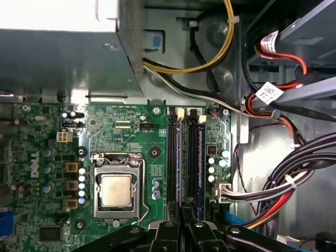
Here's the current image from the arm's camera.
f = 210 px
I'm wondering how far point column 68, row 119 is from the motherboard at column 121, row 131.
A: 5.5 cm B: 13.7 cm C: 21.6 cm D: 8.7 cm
A
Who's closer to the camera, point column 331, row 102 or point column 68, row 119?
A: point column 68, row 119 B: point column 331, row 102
B
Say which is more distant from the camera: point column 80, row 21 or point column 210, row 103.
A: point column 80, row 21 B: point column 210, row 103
B
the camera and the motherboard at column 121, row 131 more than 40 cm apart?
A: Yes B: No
B
